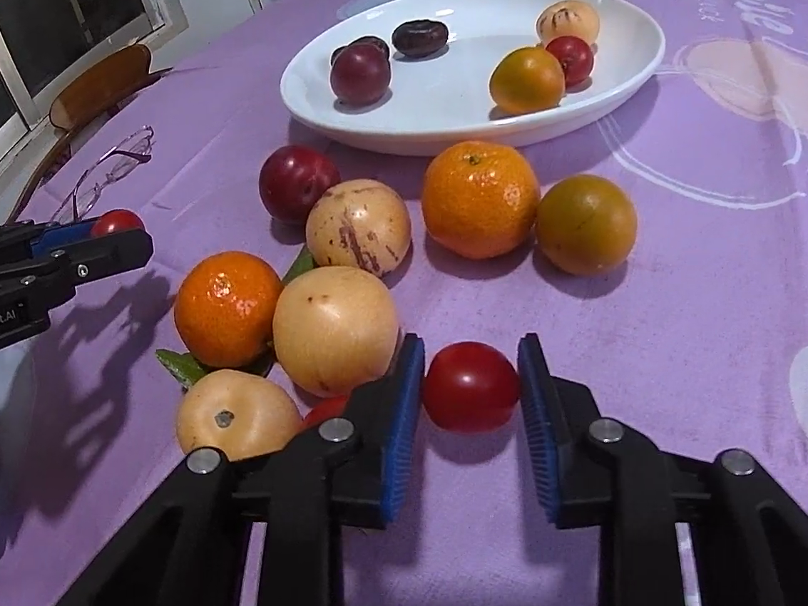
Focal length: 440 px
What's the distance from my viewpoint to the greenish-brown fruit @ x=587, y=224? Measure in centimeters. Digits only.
14.7
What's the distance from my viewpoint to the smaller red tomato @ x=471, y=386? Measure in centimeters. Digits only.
11.0
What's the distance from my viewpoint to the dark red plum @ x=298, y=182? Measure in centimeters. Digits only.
19.0
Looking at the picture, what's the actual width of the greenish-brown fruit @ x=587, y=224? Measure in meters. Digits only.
0.037
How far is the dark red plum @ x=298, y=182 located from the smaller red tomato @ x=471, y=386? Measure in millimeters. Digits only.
130
